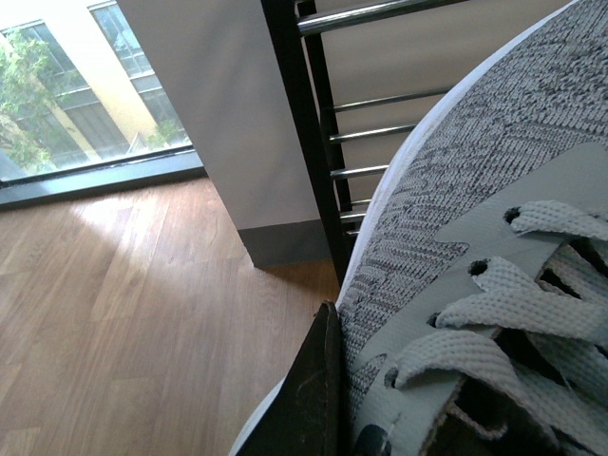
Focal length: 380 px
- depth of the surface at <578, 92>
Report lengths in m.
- 0.088 meters
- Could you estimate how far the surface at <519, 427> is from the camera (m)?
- 0.062 meters
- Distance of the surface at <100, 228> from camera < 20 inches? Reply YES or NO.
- NO
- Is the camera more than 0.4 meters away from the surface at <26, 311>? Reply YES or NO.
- YES
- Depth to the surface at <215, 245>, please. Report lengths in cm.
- 84.7 centimeters
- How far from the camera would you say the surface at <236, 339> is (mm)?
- 671 millimeters
